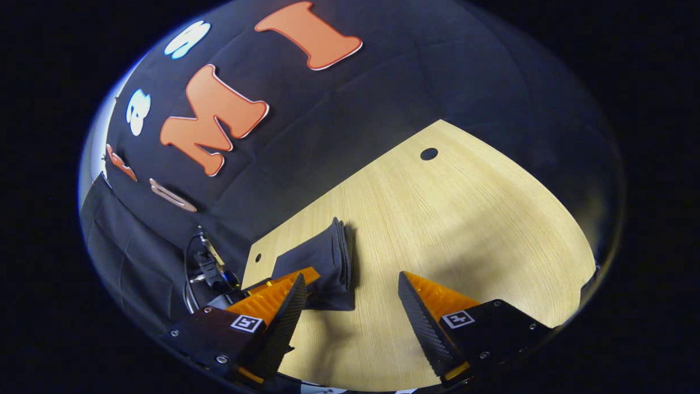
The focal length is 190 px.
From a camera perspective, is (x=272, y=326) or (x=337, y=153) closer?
(x=272, y=326)

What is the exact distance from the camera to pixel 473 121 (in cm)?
51.0

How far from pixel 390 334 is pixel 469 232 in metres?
0.25

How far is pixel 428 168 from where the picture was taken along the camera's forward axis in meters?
0.46

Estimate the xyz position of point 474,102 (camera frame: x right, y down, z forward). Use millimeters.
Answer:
(436, -374, 446)

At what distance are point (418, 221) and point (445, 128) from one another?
0.40m

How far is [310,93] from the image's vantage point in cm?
40.4

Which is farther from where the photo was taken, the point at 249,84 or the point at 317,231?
the point at 317,231

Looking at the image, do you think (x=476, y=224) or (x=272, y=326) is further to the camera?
(x=476, y=224)

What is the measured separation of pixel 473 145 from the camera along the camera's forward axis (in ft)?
1.31

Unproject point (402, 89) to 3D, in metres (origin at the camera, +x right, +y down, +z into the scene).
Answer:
(0.160, -0.367, 0.443)

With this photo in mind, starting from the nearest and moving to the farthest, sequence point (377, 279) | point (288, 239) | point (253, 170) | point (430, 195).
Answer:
point (377, 279), point (430, 195), point (253, 170), point (288, 239)

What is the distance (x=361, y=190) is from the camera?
58.3cm

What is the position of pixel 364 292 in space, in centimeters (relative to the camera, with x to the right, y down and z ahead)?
(3.1, 22.1, 32.5)

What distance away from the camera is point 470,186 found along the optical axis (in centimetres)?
33.7

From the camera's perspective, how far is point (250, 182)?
584mm

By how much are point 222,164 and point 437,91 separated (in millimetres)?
762

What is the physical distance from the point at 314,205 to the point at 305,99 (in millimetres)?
448

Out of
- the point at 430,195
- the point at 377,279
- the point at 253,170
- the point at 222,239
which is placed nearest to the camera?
the point at 377,279

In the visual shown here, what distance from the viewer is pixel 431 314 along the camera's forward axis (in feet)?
0.25

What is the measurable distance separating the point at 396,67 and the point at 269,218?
0.81 m

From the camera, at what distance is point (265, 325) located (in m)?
0.07

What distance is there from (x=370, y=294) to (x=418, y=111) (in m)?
0.60
